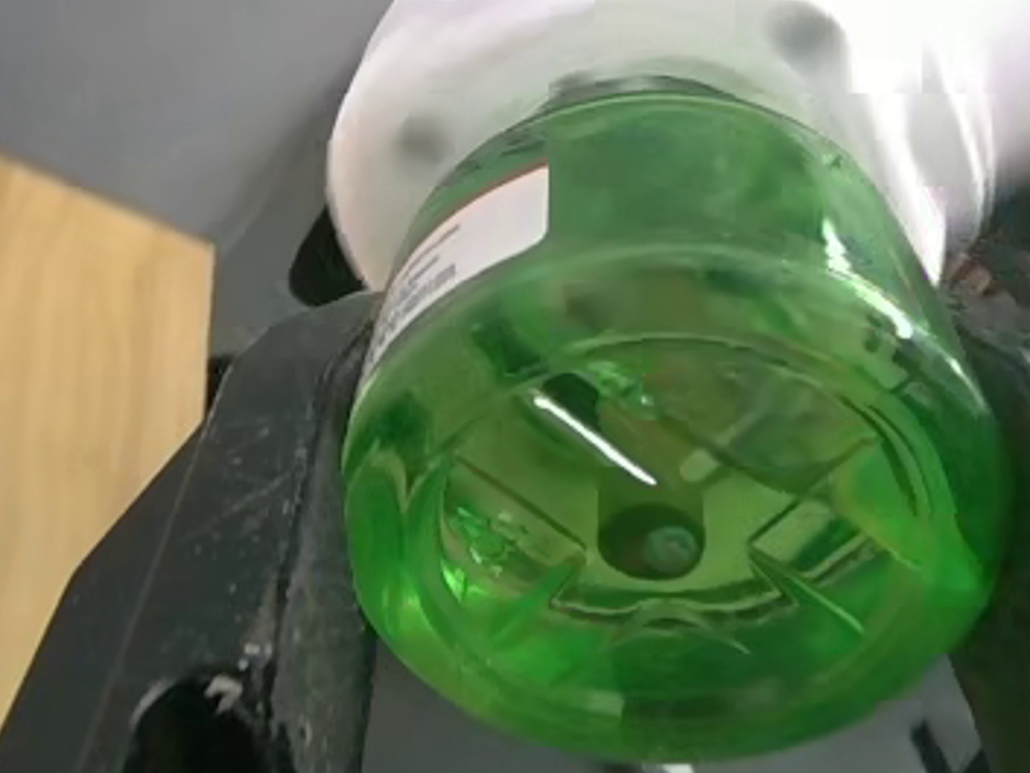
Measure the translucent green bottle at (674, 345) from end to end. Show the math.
True size ≈ 4.8 cm
Opposite edges: (674, 91), (674, 759)
Size in the image = 759 - 91 = 668 px
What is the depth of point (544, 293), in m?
0.069
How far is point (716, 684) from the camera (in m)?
0.080
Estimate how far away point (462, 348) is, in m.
0.070
